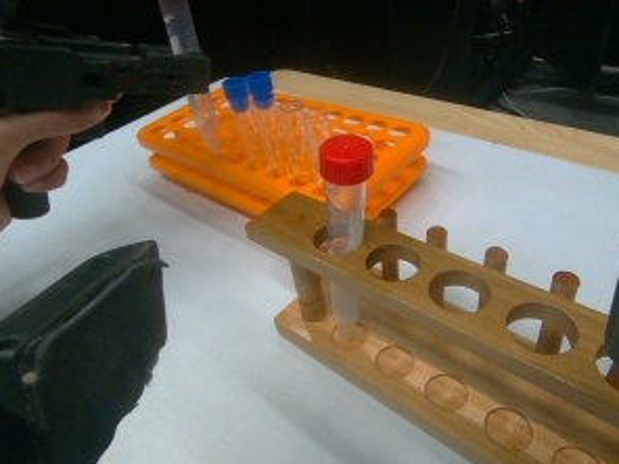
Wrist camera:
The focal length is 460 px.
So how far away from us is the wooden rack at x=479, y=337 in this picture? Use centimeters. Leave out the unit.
15
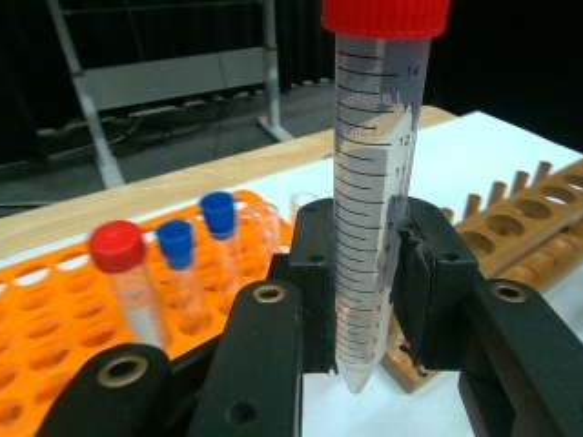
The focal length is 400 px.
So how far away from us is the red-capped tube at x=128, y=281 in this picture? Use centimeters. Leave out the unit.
17
